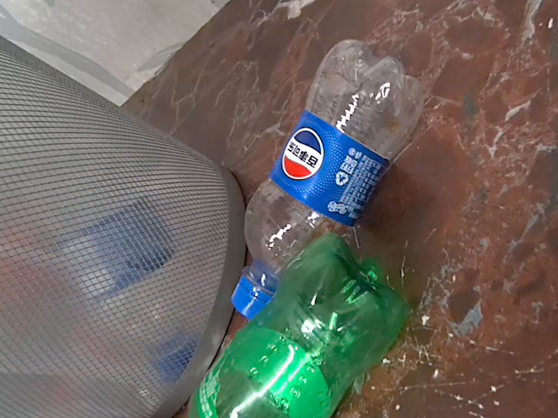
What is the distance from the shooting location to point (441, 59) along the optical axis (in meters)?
0.291

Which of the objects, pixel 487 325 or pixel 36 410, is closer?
pixel 487 325

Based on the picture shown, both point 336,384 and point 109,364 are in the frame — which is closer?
point 336,384

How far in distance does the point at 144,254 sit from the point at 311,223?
0.372ft

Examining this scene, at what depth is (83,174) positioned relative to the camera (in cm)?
31.4

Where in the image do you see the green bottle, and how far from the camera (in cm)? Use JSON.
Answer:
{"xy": [288, 378], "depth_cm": 23.6}

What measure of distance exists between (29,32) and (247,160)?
39.2 cm

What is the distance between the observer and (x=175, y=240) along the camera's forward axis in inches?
13.57

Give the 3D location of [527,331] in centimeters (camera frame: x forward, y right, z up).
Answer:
(20.3, 10.7, -4.9)

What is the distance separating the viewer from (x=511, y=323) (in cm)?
21.0

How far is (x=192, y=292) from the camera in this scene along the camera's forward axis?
0.352m

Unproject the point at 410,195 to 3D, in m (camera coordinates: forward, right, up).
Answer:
(0.278, 0.076, 0.007)

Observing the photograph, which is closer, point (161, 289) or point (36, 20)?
point (161, 289)

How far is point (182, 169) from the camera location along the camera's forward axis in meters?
0.372

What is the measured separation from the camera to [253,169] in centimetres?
41.4

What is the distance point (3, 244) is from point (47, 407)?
10.4 centimetres

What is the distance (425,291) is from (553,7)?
0.517 feet

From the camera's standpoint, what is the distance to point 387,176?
0.970 ft
